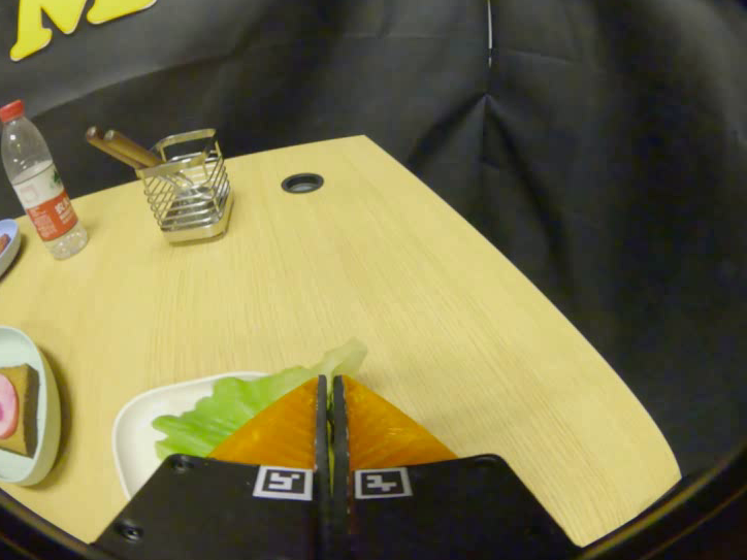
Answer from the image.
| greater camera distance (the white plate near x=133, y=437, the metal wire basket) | The metal wire basket. |
